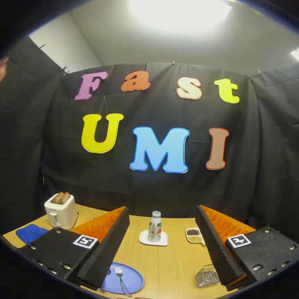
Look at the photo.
Question: Given the white coaster @ x=162, y=242 and pixel x=257, y=126, return the one farther from the camera.
A: pixel x=257, y=126
B: the white coaster @ x=162, y=242
Answer: A

Question: Looking at this photo, would you say the white toaster @ x=61, y=211 is nearer to the camera than pixel x=152, y=80?
A: No
B: Yes
Answer: B

Question: Relative to the camera, is pixel x=90, y=224 nearer than pixel x=151, y=180?
A: No
B: Yes
Answer: B

Question: Given pixel x=177, y=195 and pixel x=150, y=251, return the one closer to the camera.
A: pixel x=177, y=195
B: pixel x=150, y=251
Answer: B

Question: the depth at pixel x=227, y=161?
A: 0.494m
B: 1.908m
C: 1.216m
D: 0.775m
Answer: D

Question: What's the straight distance from pixel x=257, y=126 over to the white toaster @ x=61, y=211?
A: 1.294m
B: 0.781m
Answer: A

Question: Estimate, in the real 3D scene, the distance from pixel x=227, y=161 to the white coaster @ x=162, y=242.
A: 0.678m
B: 0.365m
C: 0.196m
D: 0.106m
Answer: A

